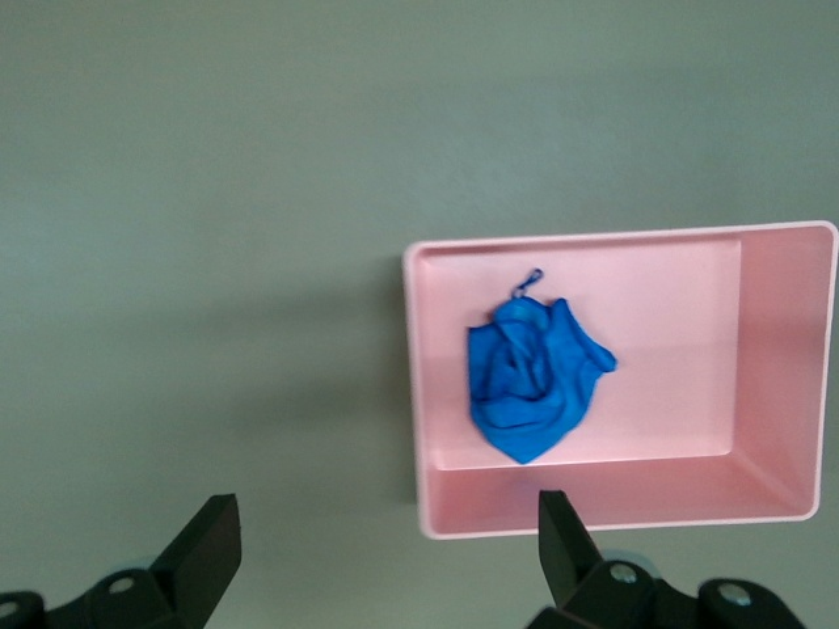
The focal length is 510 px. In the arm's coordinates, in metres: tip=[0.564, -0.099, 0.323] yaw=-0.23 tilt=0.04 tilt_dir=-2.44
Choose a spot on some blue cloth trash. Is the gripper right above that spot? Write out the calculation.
Blue cloth trash: at (538, 367)
Going straight down, the gripper lands at: (413, 348)
Offset right in the image ≈ 0.110 m
Offset up in the image ≈ -0.031 m
Image right, in the arm's axes = (cos(yaw), sin(yaw)) = (cos(-0.23), sin(-0.23)) = (0.974, -0.228)
Image up, in the arm's axes = (-sin(yaw), cos(yaw)) = (0.228, 0.974)
Move = offset right × image right + offset up × image up = 0.110 × (0.974, -0.228) + (-0.031) × (0.228, 0.974) = (0.100, -0.055) m
New position = tip + move = (0.564, -0.099) + (0.100, -0.055) = (0.664, -0.154) m
Distance to move = √(0.100² + (-0.055)²) = 0.114 m
Lined up (within 0.02 m)? 0.114 ≥ 0.02, so no
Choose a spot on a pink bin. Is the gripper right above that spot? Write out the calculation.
Pink bin: at (700, 433)
Going straight down, the gripper lands at: (413, 348)
Offset right in the image ≈ 0.280 m
Offset up in the image ≈ -0.107 m
Image right, in the arm's axes = (cos(yaw), sin(yaw)) = (cos(-0.23), sin(-0.23)) = (0.974, -0.228)
Image up, in the arm's axes = (-sin(yaw), cos(yaw)) = (0.228, 0.974)
Move = offset right × image right + offset up × image up = 0.280 × (0.974, -0.228) + (-0.107) × (0.228, 0.974) = (0.248, -0.168) m
New position = tip + move = (0.564, -0.099) + (0.248, -0.168) = (0.812, -0.267) m
Distance to move = √(0.248² + (-0.168)²) = 0.300 m
Lined up (within 0.02 m)? 0.300 ≥ 0.02, so no
